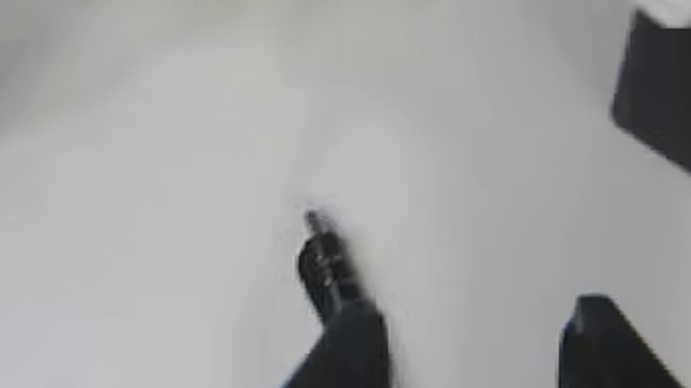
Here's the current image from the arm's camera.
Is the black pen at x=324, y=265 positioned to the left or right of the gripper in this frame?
left

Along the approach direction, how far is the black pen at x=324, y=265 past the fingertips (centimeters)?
16.3

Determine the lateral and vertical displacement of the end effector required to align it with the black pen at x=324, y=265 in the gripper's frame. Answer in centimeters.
left: 4.1, down: 9.5

